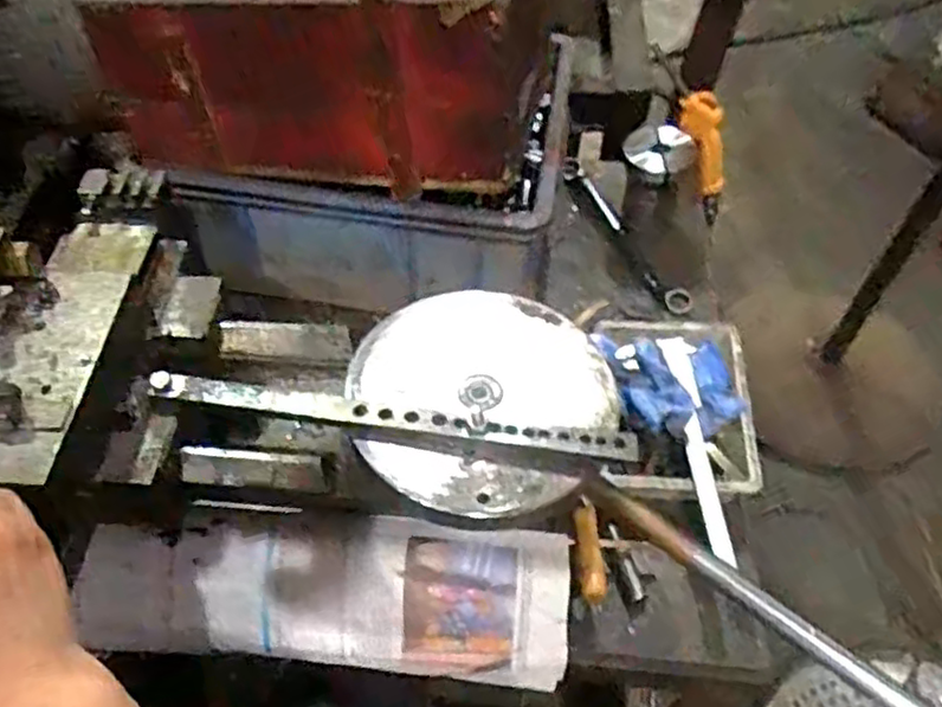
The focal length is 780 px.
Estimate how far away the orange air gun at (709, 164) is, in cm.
93.3
